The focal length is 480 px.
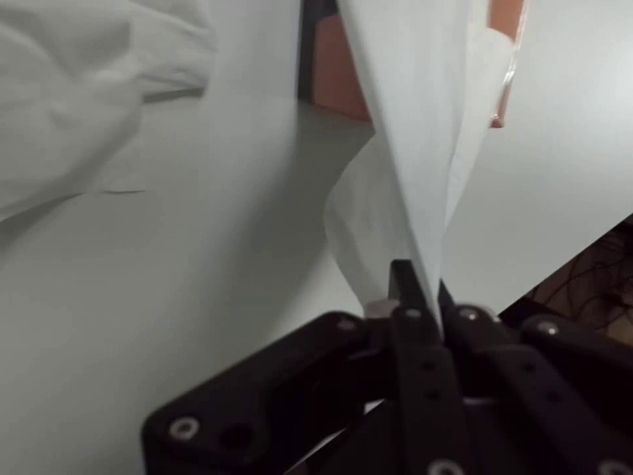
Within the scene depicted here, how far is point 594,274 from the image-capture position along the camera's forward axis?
209.1 cm

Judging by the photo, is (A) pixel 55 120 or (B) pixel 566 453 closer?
(B) pixel 566 453

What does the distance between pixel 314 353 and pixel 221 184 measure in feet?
1.054

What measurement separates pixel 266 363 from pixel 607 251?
2.312m

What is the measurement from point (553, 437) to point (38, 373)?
1.439 ft

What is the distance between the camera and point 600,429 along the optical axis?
77 millimetres

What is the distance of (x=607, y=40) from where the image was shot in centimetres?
51.5

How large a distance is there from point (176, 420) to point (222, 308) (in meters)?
0.373

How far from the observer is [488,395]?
10.2cm

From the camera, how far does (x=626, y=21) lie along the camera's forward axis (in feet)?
1.691

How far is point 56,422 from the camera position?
0.433 m

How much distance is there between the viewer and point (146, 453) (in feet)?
0.263

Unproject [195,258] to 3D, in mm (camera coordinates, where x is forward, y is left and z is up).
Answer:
(426, 106, -18)

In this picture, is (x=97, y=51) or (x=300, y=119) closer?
(x=97, y=51)

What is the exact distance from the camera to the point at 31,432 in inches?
16.84

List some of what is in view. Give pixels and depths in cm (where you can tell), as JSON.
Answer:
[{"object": "tissue", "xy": [424, 113]}, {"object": "box", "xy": [338, 72], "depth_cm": 34.7}]

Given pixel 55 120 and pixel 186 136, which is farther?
pixel 186 136

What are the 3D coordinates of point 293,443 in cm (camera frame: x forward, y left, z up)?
(10.5, 0.5, -4.5)
